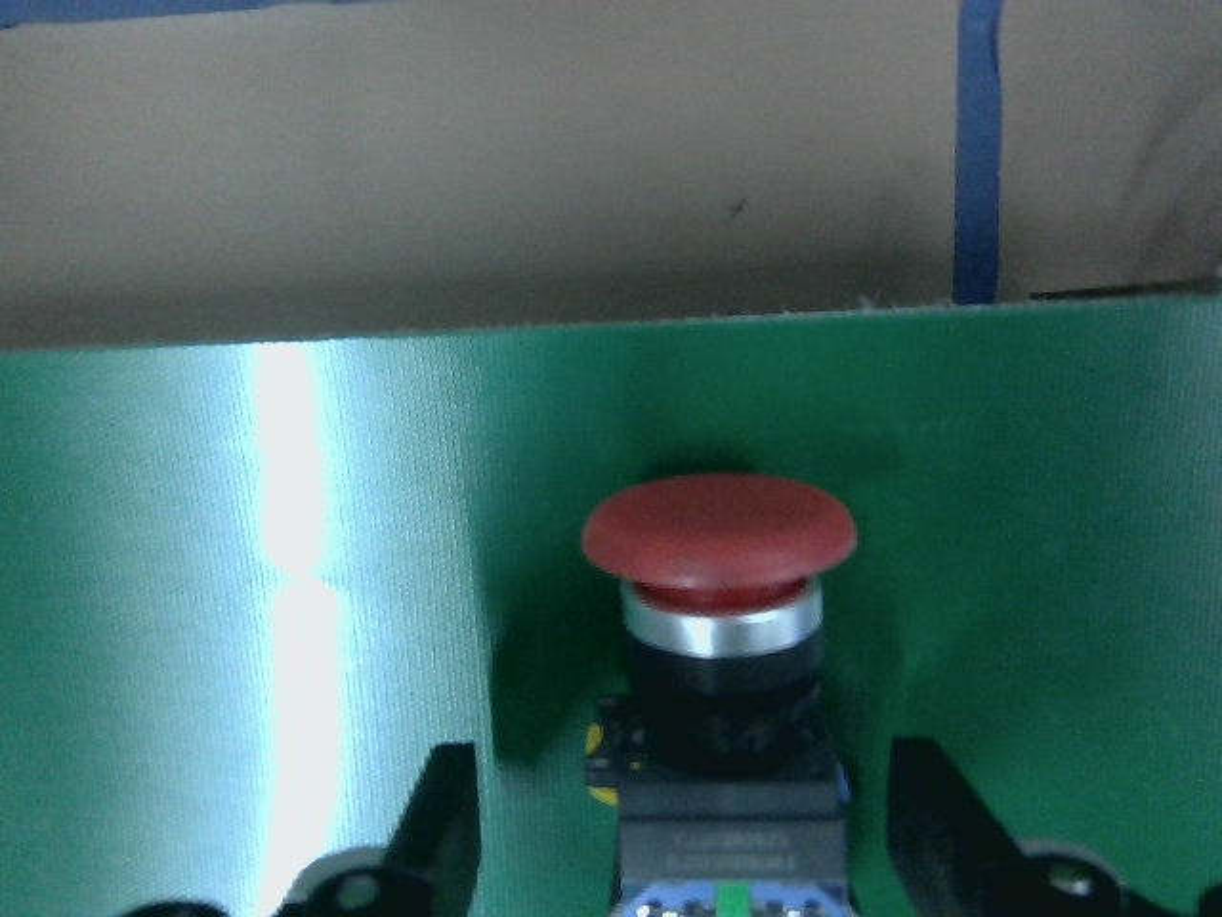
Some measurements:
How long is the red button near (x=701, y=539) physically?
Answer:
4.2 centimetres
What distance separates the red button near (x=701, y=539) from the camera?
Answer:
13.1 centimetres
